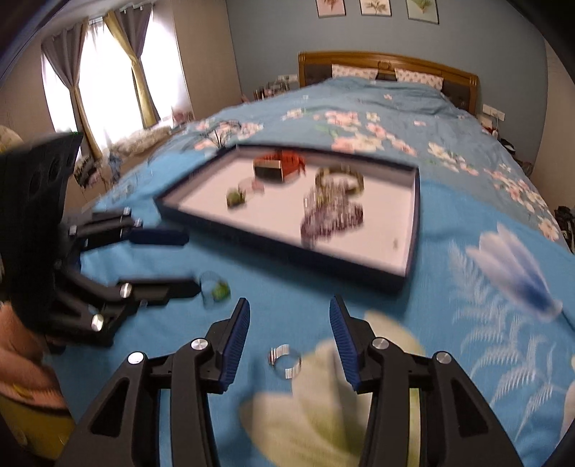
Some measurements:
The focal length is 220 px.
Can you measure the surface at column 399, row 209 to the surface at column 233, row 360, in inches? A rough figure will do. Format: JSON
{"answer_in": 9}
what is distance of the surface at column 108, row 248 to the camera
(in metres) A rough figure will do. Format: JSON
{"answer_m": 0.23}
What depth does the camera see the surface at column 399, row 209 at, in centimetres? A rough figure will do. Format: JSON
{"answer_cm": 22}
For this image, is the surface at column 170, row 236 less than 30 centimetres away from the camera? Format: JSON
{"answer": true}
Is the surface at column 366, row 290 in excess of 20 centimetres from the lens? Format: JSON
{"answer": false}
